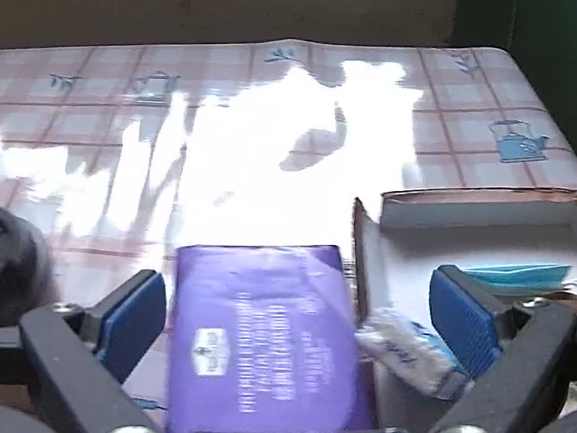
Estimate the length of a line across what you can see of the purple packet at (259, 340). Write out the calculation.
Physical span ≈ 8.6 cm
Edge pixels: (169, 345), (354, 335)
Span in the image = √((354 - 169)² + (345 - 335)²) = 185 px
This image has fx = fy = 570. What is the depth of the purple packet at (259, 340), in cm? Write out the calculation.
Depth = focal length · physical span / span in the image = 570 · 8.6 / 185 = 26.5 cm
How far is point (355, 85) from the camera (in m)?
0.549
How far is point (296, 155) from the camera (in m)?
0.465
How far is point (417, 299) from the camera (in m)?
0.343
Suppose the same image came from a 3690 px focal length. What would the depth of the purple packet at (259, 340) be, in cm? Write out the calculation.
Depth = focal length · physical span / span in the image = 3690 · 8.6 / 185 = 171.5 cm
